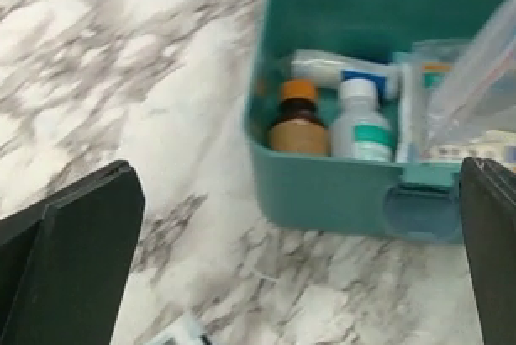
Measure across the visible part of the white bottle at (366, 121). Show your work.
Physical size ≈ 3.8 cm
Endpoints: (335, 121), (387, 121)
Apparent size = 387 − 335 = 52 px
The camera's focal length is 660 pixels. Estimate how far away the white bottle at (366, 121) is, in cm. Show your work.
Distance from the camera = focal length × physical size ÷ apparent size = 660 × 3.8 ÷ 52 = 48.2 cm
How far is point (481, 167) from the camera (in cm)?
13.6
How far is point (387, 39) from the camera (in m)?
0.517
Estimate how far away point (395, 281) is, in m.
0.459
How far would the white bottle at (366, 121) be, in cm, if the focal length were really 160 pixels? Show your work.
Distance from the camera = focal length × physical size ÷ apparent size = 160 × 3.8 ÷ 52 = 11.7 cm
